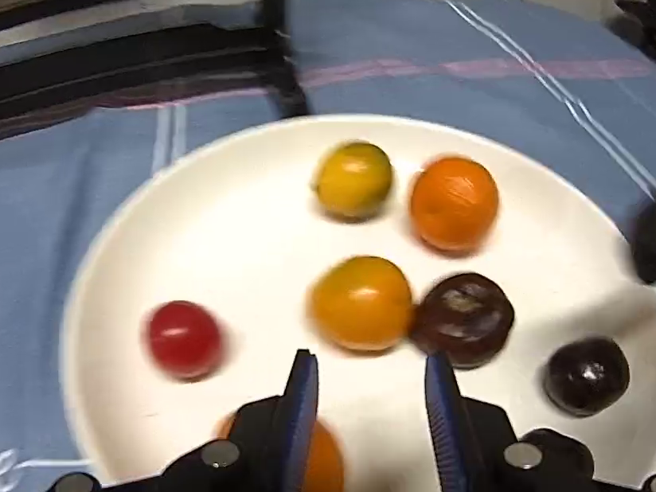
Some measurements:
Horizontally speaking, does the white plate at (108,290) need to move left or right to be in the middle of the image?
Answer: right
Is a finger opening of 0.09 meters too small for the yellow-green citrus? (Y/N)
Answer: N
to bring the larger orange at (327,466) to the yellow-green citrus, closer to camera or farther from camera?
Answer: farther
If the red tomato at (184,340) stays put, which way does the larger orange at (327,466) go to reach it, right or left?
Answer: left
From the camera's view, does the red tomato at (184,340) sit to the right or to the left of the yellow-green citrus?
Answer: left
